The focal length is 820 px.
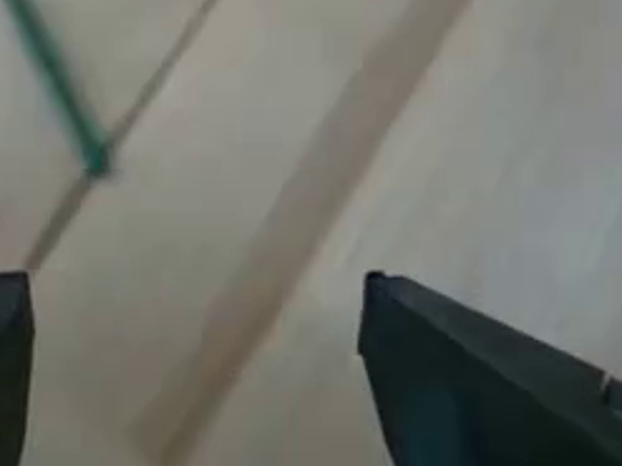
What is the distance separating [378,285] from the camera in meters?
0.109

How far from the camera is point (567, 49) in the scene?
0.551 ft

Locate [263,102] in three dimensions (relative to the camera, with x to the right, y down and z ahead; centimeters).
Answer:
(-1.0, -2.6, 16.3)

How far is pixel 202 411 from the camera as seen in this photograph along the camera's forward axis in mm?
152

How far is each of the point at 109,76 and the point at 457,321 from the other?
0.096m

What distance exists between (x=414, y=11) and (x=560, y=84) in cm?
3.0

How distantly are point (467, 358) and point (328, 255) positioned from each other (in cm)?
7.4

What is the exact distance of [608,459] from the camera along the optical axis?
2.71 inches

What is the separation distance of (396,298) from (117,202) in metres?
0.074

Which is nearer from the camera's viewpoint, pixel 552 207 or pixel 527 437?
pixel 527 437

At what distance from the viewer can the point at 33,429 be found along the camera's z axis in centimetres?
14.9

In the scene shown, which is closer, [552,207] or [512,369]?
[512,369]

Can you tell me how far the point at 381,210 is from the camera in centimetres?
16.0

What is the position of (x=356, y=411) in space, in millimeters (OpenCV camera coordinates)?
(7, 32, 154)

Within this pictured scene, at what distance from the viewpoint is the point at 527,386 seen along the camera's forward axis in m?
0.080

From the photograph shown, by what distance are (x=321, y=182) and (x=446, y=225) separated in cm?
2.4

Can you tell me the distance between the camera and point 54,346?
0.499 ft

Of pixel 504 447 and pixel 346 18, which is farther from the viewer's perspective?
pixel 346 18

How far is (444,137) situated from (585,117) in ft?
0.085

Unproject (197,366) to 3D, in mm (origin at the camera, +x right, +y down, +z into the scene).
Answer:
(-22, 25, 153)

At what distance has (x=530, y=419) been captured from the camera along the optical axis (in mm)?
77
